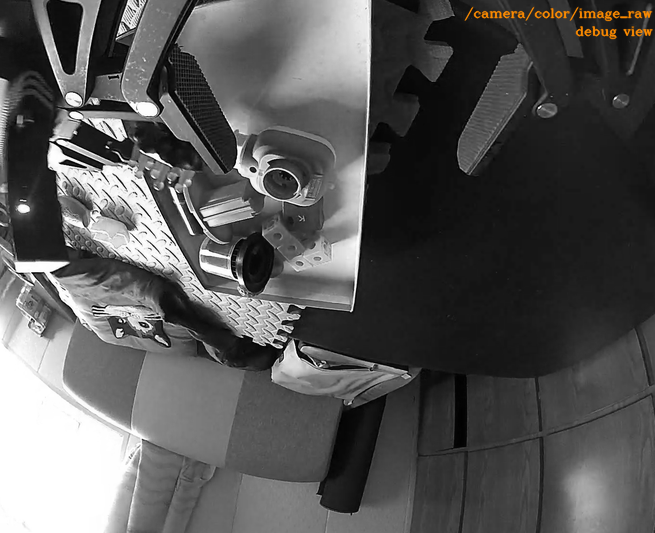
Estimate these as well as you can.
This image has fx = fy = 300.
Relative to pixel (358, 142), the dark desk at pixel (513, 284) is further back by 5 inches.
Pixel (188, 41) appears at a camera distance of 6 inches.
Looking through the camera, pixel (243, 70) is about 6 inches away.
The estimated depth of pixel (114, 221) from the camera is 13 inches.
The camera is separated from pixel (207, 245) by 11 inches.
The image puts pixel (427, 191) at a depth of 9 inches.
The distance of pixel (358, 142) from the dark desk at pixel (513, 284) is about 11 inches.
